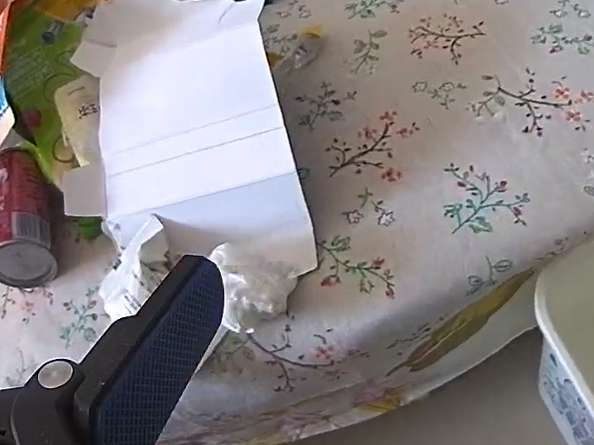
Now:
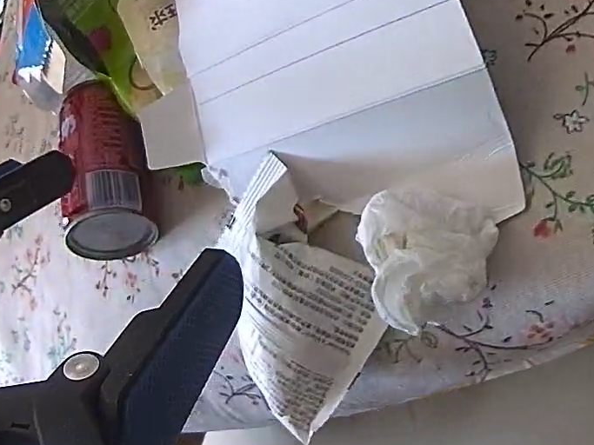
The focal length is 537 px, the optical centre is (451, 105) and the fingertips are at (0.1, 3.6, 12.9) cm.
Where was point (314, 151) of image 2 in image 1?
[181, 217]
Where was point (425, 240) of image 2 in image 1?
[249, 273]
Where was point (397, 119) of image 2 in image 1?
[238, 202]
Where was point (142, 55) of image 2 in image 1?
[69, 135]
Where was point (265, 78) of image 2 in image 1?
[155, 165]
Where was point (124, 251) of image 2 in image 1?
[26, 283]
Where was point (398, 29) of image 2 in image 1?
[245, 143]
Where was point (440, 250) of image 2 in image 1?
[258, 281]
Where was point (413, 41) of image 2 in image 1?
[254, 152]
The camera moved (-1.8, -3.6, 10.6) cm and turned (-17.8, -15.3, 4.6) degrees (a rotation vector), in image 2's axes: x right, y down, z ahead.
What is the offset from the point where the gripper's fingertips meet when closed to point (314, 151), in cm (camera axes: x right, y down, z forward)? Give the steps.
Same point in image 1: (181, 217)
Lens distortion: too large to triangulate
Depth: about 19.9 cm
Right of the camera: about -5.2 cm
Down from the camera: about 1.8 cm
Offset = (right, down, depth) - fingertips = (-5.2, 1.8, 19.9) - (0.1, 3.6, 12.9) = (-5.3, -1.8, 7.0) cm
Would the fingertips close on that exact spot? no
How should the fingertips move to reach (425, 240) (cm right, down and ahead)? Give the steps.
Same point in image 1: (249, 273)
Lens distortion: too large to triangulate
Depth: about 16.9 cm
Right of the camera: about -0.8 cm
Down from the camera: about 4.4 cm
Offset = (right, down, depth) - fingertips = (-0.8, 4.4, 16.9) - (0.1, 3.6, 12.9) = (-0.9, 0.8, 4.0) cm
Would the fingertips close on that exact spot? no
